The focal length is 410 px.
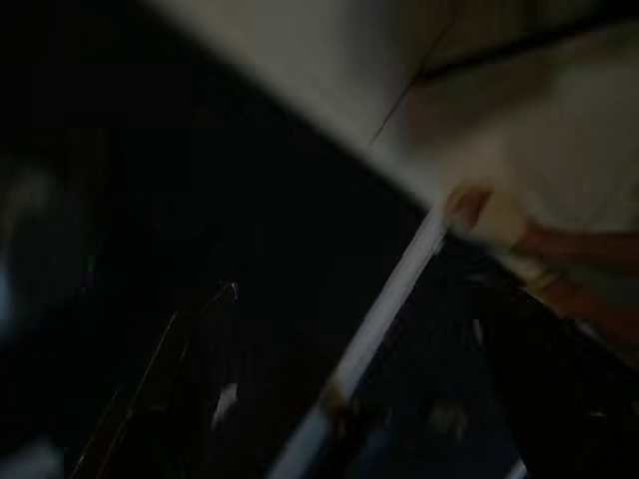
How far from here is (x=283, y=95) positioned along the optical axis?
563mm

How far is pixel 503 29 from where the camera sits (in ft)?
2.646

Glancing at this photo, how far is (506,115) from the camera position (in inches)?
32.19

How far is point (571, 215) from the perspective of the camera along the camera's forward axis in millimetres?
867

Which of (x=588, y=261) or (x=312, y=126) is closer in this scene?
(x=312, y=126)

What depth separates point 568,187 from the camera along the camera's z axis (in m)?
0.861

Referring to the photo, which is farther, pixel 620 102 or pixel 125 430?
pixel 620 102

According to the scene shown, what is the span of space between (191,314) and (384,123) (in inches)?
25.47

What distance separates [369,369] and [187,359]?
1.837ft

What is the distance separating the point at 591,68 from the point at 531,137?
0.626 ft

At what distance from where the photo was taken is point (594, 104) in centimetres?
85.1

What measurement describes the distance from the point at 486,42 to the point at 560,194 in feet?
1.152

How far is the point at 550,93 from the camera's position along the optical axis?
834mm

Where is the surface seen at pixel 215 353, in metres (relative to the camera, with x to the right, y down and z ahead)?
(-0.024, 0.028, 0.093)

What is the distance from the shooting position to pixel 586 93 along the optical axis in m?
0.846

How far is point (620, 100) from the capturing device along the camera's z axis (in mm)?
860

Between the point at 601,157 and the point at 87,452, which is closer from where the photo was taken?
the point at 87,452

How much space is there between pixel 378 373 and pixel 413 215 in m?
0.267

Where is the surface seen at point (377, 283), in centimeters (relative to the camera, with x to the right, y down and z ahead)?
(8.9, 7.6, 62.6)

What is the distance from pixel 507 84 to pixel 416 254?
16.80 inches

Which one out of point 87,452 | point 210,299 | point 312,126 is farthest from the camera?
point 312,126

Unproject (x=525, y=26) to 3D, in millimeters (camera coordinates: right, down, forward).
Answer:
(415, -420, 814)

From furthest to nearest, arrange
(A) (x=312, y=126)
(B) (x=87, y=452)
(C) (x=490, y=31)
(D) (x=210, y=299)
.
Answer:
1. (C) (x=490, y=31)
2. (A) (x=312, y=126)
3. (D) (x=210, y=299)
4. (B) (x=87, y=452)
